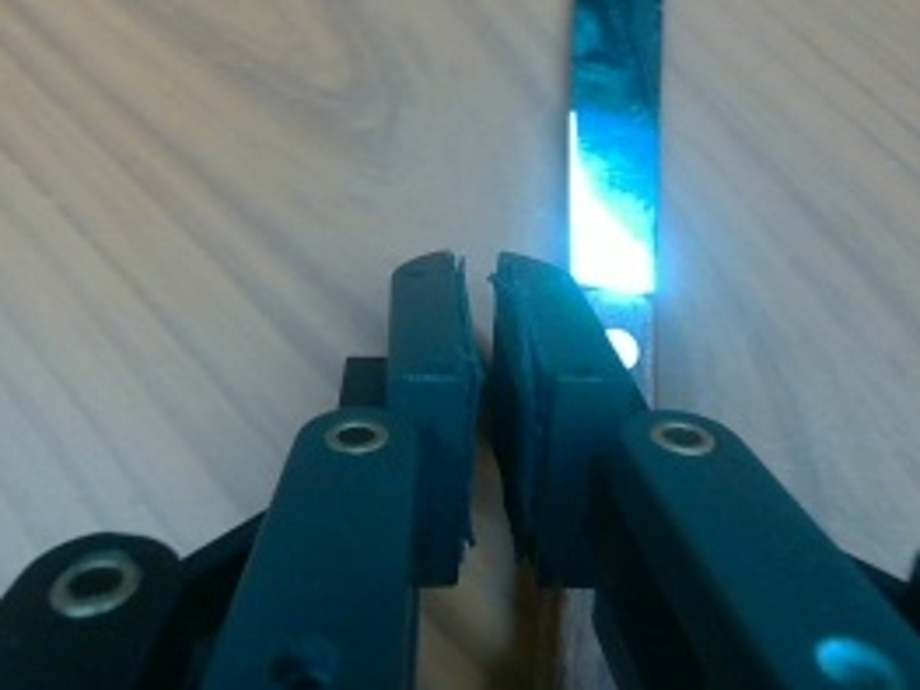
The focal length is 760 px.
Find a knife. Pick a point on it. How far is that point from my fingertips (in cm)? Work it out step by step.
Where the fingertips would meet: pixel (474, 345), depth ≈ 11.2 cm
Knife: pixel (613, 159), depth ≈ 10.8 cm
Ahead = object depth − fingertip depth = 10.8 − 11.2 = -0.4 cm
Right of the fingertips ≈ 1.9 cm
Down from the fingertips ≈ -2.7 cm
Total distance = √(ahead² + right² + down²) = √((-0.4)² + 1.9² + (-2.7)²) = 3.3 cm
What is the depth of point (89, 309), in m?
0.113
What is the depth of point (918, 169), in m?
0.122
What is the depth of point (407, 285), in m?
0.089
